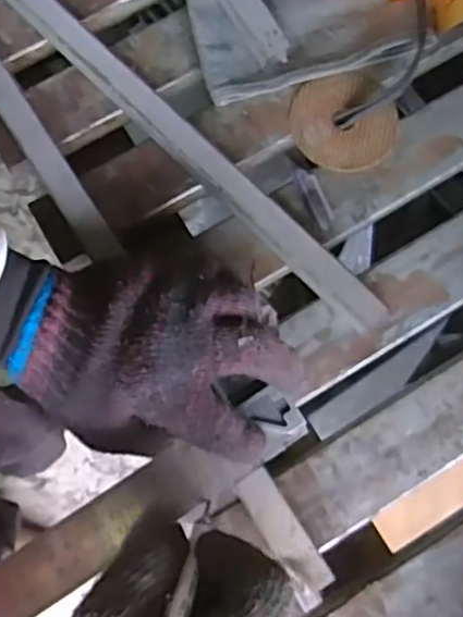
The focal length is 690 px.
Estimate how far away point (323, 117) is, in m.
0.467
